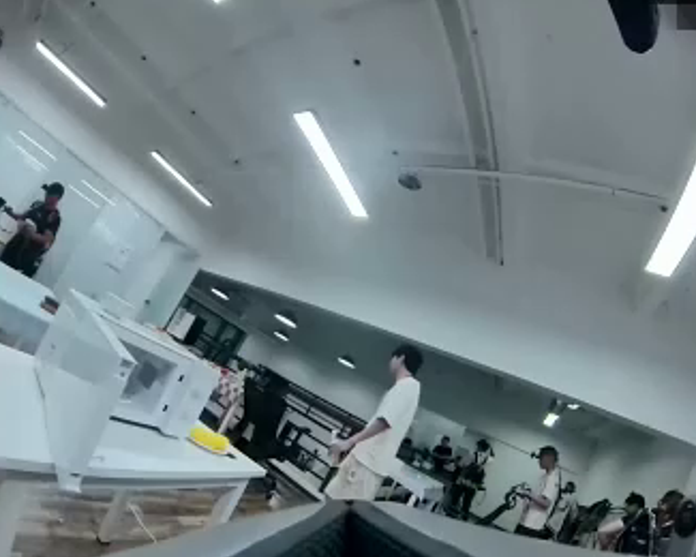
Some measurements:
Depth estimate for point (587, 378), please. 276.4cm
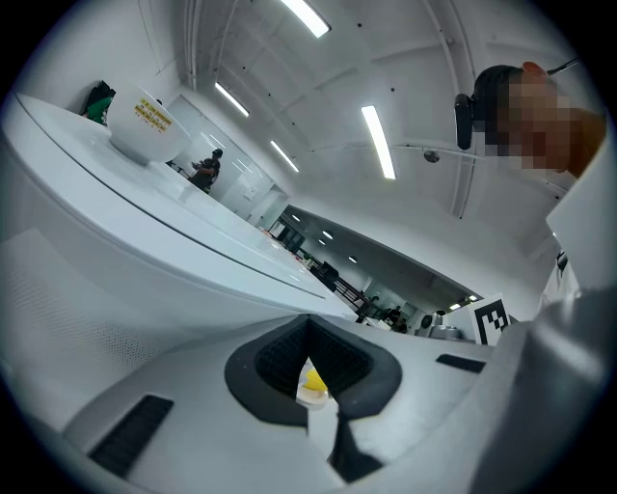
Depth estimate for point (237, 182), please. 433.1cm
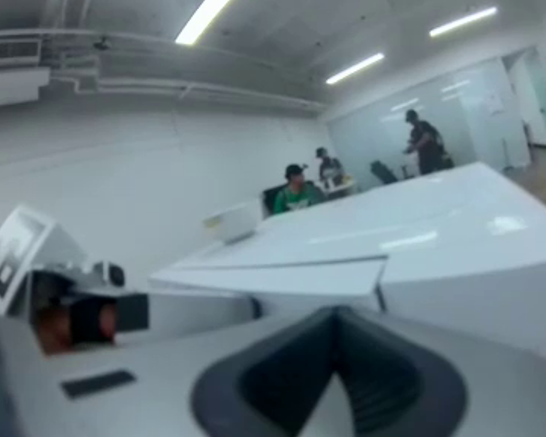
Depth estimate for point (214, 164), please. 354.1cm
